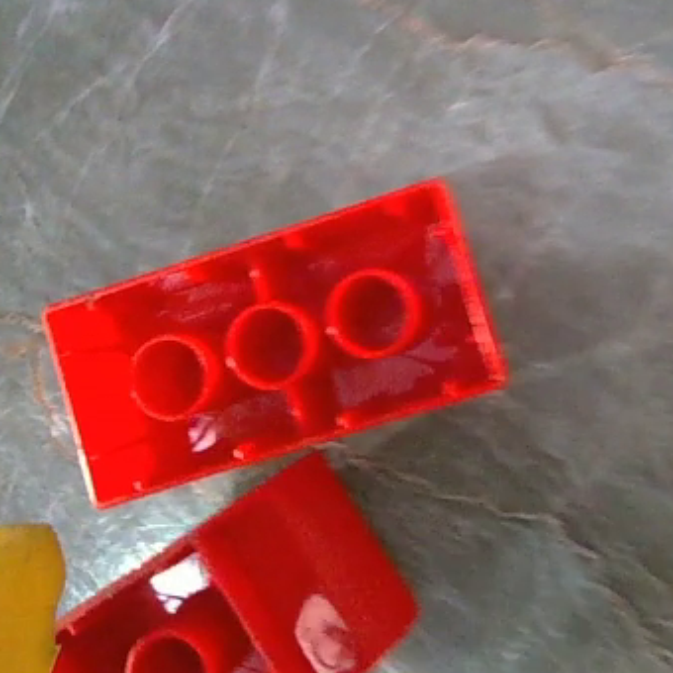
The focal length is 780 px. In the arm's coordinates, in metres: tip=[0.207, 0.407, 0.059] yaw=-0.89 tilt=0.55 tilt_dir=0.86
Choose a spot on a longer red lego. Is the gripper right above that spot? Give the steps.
Longer red lego: pixel (280, 337)
Where the gripper would land: (479, 500)
Offset right in the picture ≈ -0.029 m
Offset up in the picture ≈ 0.028 m
Picture right, in the arm's axes = (cos(yaw), sin(yaw)) = (cos(-0.89), sin(-0.89)) = (0.629, -0.777)
Picture up, in the arm's axes = (-sin(yaw), cos(yaw)) = (0.777, 0.629)
Move = offset right × picture right + offset up × picture up = -0.029 × (0.629, -0.777) + 0.028 × (0.777, 0.629) = (0.004, 0.040) m
New position = tip + move = (0.207, 0.407) + (0.004, 0.040) = (0.211, 0.447) m
Distance to move = √(0.004² + 0.040²) = 0.040 m
Lined up (within 0.02 m)? 0.040 ≥ 0.02, so no
